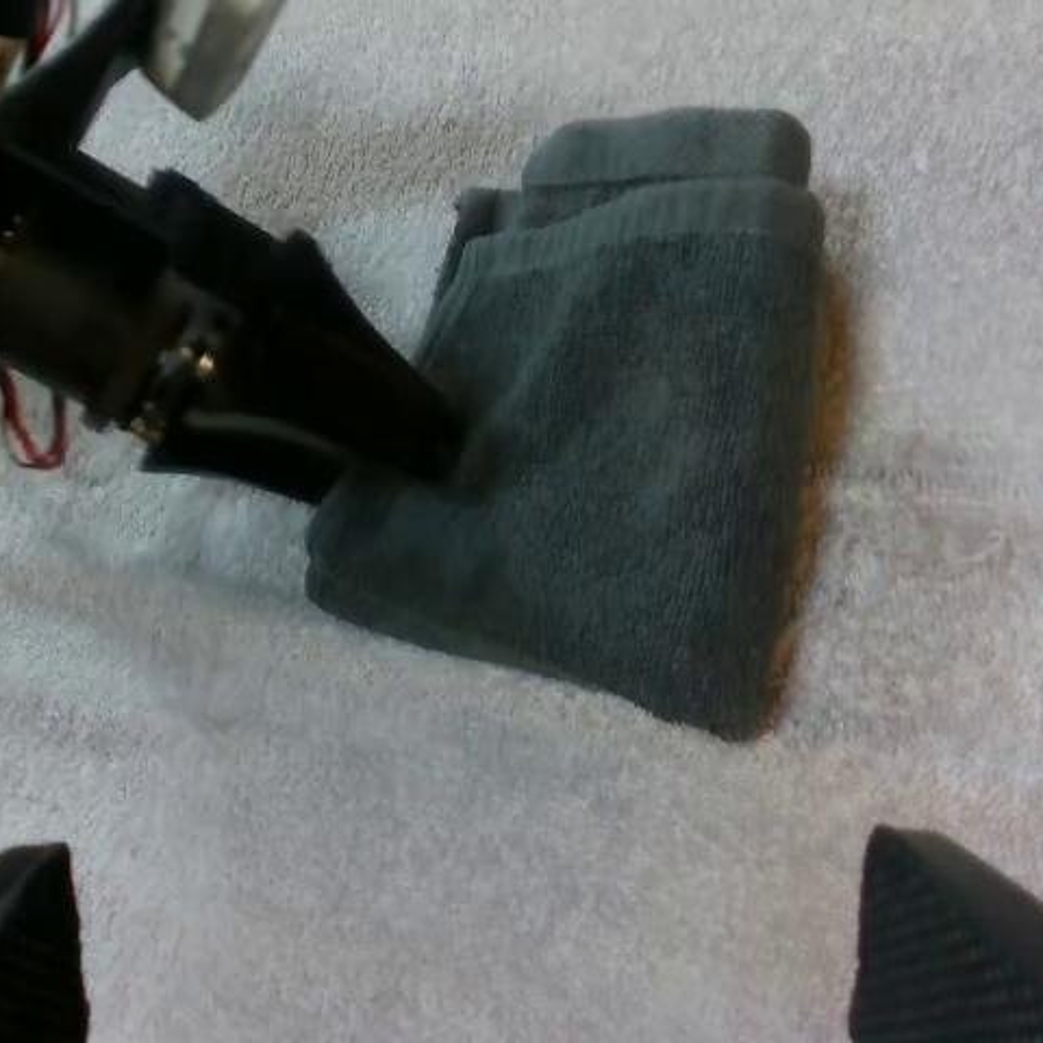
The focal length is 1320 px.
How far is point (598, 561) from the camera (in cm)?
32.9
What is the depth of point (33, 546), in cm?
45.8
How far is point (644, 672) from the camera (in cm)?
32.3
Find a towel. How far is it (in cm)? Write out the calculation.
Position in the image: (622, 335)
Opposite edges: (533, 670), (609, 123)
Size in the image = √((609 - 533)² + (670 - 123)²) = 552 px
Physical size ≈ 15.5 cm
Distance from the camera = focal length × physical size / size in the image = 1320 × 15.5 / 552 = 37.1 cm
